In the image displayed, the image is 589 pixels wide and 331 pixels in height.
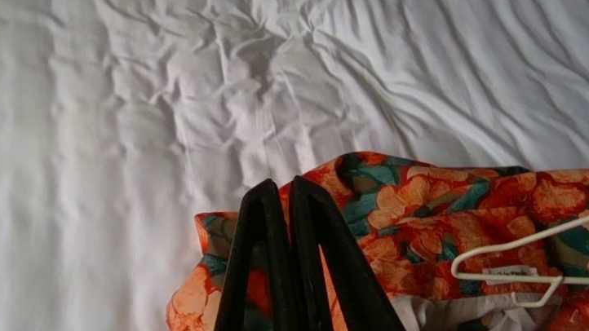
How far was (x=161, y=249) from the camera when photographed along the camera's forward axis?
1.605ft

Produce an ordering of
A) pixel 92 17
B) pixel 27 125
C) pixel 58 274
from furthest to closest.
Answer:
pixel 92 17 > pixel 27 125 > pixel 58 274

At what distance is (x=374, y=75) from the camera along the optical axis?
64.3 centimetres

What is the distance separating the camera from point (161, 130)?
22.21 inches

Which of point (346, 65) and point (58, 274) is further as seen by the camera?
point (346, 65)

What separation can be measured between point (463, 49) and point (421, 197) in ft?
0.818

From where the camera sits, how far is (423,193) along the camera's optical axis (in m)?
0.519

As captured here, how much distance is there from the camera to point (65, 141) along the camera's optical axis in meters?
0.539

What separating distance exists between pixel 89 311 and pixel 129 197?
121mm

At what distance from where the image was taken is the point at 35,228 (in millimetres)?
482

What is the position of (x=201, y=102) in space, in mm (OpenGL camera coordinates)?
(-106, 70, -591)

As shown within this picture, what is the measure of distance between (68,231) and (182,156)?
0.456 ft

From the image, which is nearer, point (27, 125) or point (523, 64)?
point (27, 125)

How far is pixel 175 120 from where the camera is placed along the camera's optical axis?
57.4 cm

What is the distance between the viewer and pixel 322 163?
0.564 m

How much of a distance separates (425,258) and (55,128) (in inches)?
15.57

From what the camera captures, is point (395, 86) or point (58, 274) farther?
point (395, 86)

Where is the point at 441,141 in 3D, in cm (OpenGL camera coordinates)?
(15.8, 2.5, -60.5)

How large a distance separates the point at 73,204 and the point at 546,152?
50.6cm

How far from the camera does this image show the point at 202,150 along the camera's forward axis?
1.830 ft

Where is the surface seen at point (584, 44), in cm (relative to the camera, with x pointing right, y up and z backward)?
(35.2, 14.6, -70.4)

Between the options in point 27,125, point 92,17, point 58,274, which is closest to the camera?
point 58,274

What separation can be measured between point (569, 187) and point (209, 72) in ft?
1.279
